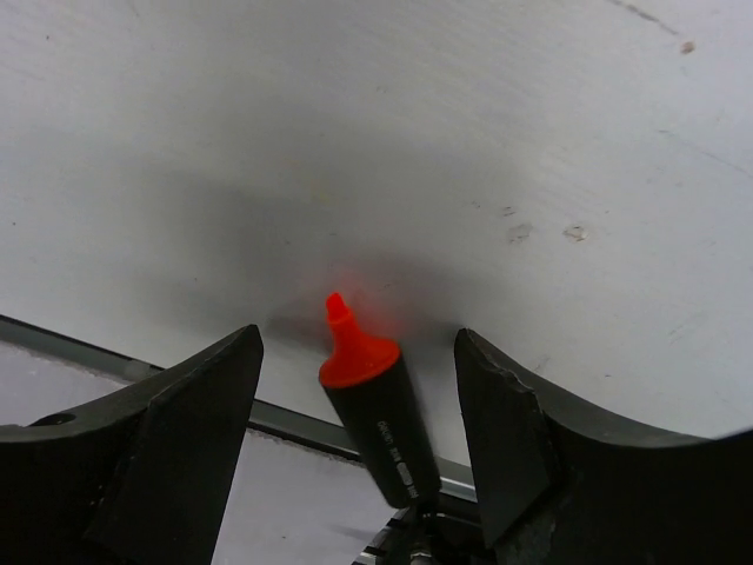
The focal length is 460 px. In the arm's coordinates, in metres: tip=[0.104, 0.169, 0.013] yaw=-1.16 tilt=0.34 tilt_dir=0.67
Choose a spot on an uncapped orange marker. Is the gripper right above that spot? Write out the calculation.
Uncapped orange marker: pixel (379, 424)
Where the gripper would land: (357, 340)
Gap right in the image ≈ 0.009 m
Gap up in the image ≈ -0.022 m
Image right, in the arm's axes = (cos(yaw), sin(yaw)) = (cos(-1.16), sin(-1.16)) = (0.399, -0.917)
Image up, in the arm's axes = (-sin(yaw), cos(yaw)) = (0.917, 0.399)
Move = gap right × image right + gap up × image up = 0.009 × (0.399, -0.917) + (-0.022) × (0.917, 0.399) = (-0.017, -0.017) m
New position = tip + move = (0.104, 0.169) + (-0.017, -0.017) = (0.087, 0.152) m
Distance to move = √((-0.017)² + (-0.017)²) = 0.024 m
Lined up (within 0.02 m)? 0.024 ≥ 0.02, so no
